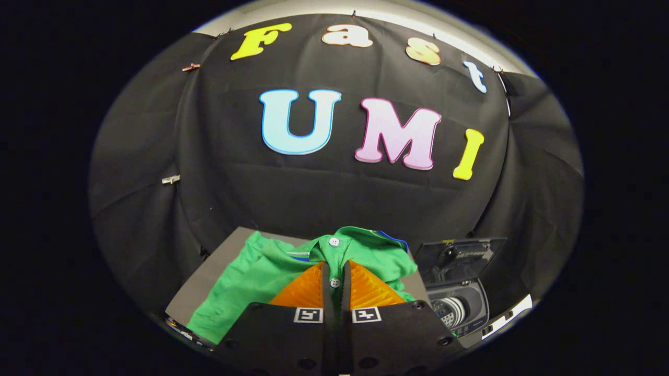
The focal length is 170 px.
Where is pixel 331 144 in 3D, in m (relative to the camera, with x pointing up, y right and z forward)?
(0.237, -0.027, 0.675)

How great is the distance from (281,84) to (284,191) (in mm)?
538

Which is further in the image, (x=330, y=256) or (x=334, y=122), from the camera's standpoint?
(x=334, y=122)

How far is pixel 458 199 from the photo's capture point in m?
0.788

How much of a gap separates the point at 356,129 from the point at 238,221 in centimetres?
78.1

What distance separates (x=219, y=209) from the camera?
0.759 meters

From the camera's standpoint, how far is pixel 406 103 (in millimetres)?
603

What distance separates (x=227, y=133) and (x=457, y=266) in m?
1.030

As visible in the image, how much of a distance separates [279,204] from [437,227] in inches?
34.19

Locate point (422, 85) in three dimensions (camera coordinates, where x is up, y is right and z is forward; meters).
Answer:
(0.582, 0.387, 0.557)

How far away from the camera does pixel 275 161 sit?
670mm

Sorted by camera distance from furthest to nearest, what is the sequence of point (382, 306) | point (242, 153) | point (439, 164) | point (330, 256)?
1. point (439, 164)
2. point (242, 153)
3. point (330, 256)
4. point (382, 306)

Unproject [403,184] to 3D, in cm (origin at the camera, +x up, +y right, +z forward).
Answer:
(5.7, 30.3, 75.9)

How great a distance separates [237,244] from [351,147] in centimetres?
59.0

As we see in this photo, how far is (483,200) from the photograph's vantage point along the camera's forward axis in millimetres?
794

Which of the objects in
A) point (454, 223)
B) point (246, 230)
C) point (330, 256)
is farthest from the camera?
point (454, 223)

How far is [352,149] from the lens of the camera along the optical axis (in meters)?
0.694

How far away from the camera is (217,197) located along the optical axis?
72.7 centimetres

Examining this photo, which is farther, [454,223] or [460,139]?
[454,223]

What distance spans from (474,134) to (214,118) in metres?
1.290

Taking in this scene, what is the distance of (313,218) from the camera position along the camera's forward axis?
0.808m

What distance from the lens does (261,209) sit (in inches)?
30.37

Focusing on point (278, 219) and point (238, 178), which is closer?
point (238, 178)
